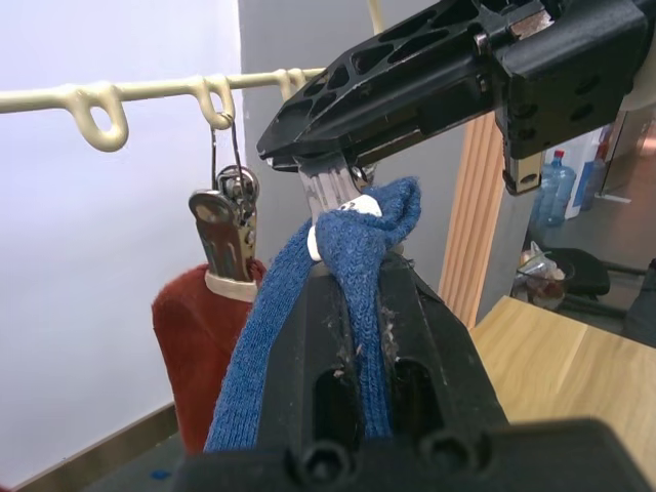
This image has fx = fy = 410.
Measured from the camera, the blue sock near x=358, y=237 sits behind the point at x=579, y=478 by four centimetres.
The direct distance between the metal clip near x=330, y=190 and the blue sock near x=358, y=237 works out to three centimetres.
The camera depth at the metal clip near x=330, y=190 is twelve centimetres.
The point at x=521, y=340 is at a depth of forty-seven centimetres.
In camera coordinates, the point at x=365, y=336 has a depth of seven centimetres.
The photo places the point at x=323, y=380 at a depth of six centimetres.
